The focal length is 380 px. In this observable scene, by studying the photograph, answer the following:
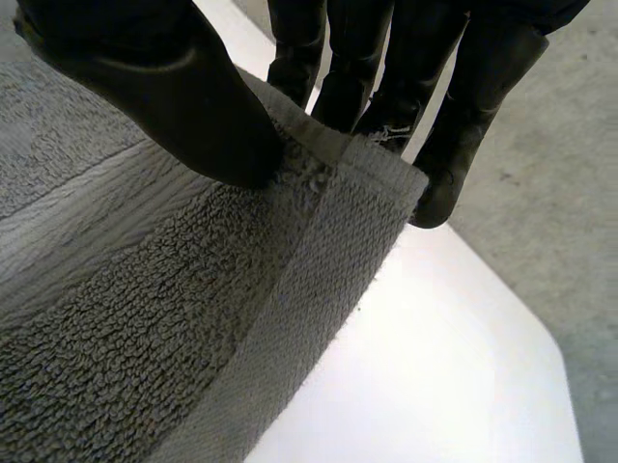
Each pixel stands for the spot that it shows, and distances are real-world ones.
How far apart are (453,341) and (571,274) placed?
0.975 feet

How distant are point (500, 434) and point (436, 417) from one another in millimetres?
84

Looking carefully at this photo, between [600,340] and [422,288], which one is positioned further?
[600,340]

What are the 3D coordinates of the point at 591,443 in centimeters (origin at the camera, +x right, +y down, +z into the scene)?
(44.8, 33.7, 59.2)

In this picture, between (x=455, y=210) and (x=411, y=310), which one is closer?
(x=411, y=310)

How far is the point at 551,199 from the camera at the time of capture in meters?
0.516

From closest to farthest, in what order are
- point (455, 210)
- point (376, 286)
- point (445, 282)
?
1. point (376, 286)
2. point (445, 282)
3. point (455, 210)

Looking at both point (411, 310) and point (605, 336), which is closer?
point (411, 310)

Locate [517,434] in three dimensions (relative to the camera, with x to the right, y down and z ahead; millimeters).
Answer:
(184, 180, 327)

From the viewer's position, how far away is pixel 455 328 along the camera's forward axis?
377mm

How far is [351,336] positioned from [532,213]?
398 mm

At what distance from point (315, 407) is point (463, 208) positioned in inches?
17.51

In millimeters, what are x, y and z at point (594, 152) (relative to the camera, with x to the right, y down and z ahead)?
(367, -96, 479)

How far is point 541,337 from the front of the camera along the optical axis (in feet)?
1.731

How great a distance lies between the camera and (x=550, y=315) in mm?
562

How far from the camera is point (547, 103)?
48.5cm

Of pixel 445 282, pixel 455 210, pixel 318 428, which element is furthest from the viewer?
pixel 455 210

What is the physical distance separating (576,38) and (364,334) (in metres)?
0.451

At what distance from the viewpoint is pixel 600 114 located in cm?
46.5

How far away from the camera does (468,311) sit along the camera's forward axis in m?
0.425

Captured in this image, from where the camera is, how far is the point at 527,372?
0.423 m

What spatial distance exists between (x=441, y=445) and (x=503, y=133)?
421mm

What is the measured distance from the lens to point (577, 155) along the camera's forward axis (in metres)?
0.487
